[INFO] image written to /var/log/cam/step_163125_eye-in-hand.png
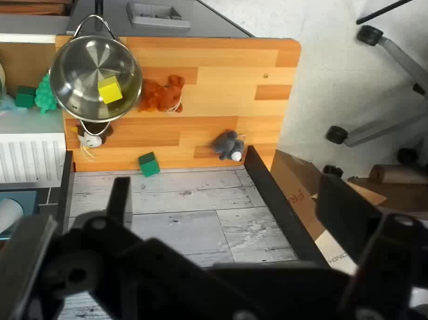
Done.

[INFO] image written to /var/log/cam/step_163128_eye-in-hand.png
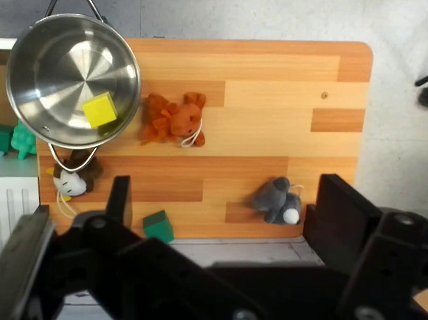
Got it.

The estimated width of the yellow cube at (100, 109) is 3 centimeters.
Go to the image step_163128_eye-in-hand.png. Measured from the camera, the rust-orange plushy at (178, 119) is 39 centimeters away.
